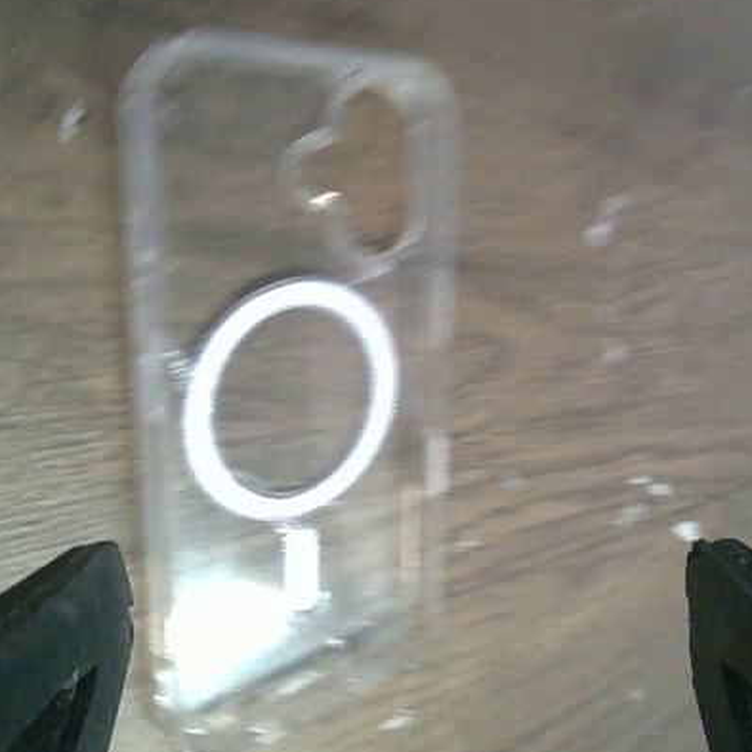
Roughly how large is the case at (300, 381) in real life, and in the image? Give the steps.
Actual size ~ 16.5 cm
Edge pixels: (285, 42), (316, 715)
Size in the image = sqrt((316 - 285)**2 + (715 - 42)**2) = 674 px
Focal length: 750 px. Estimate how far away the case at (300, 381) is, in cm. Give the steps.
Depth = focal length * actual size / size in the image = 750 * 16.5 / 674 = 18.4 cm
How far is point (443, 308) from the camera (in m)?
0.20
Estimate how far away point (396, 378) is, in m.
0.19
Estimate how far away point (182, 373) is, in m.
0.15
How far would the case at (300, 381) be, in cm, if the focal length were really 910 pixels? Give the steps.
Depth = focal length * actual size / size in the image = 910 * 16.5 / 674 = 22.3 cm
